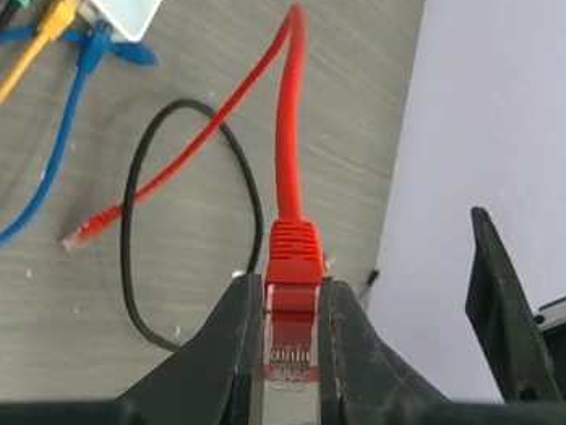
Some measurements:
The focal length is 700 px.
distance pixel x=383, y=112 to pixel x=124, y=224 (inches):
17.2
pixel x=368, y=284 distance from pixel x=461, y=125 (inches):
9.1
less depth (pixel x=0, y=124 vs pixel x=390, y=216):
pixel x=0, y=124
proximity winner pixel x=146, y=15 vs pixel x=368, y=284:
pixel x=146, y=15
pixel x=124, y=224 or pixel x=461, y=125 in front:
pixel x=124, y=224
